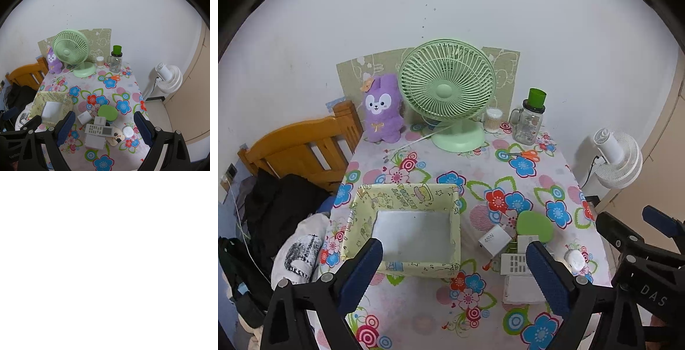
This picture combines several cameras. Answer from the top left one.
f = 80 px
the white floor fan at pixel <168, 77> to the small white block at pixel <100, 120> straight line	64 centimetres
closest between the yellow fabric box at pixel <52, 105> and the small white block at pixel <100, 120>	the small white block
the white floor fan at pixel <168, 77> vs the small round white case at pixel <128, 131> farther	the white floor fan
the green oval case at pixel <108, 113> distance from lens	37 centimetres
